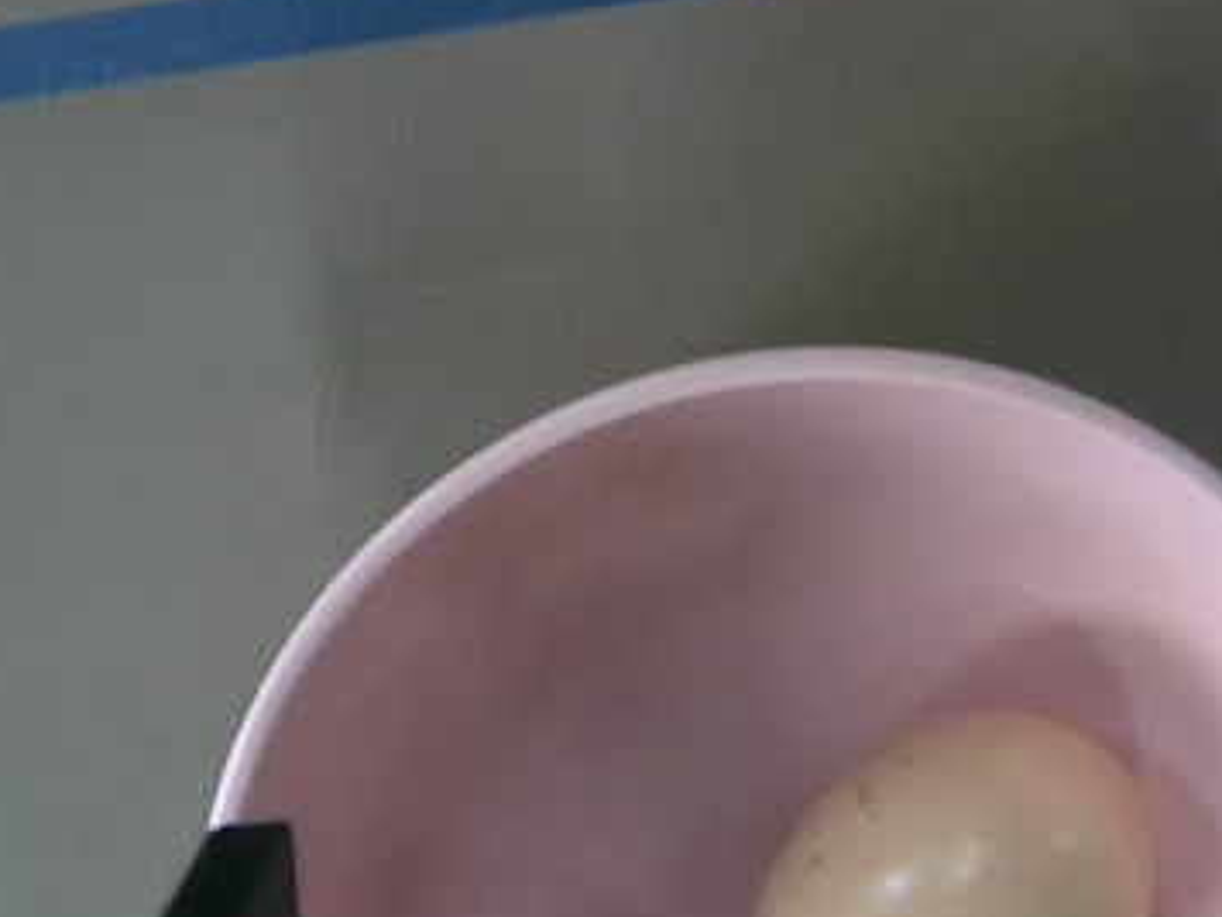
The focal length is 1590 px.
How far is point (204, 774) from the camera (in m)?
0.22
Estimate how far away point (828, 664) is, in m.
0.21
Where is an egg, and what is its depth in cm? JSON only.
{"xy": [955, 901], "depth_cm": 19.1}
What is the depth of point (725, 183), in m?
0.21
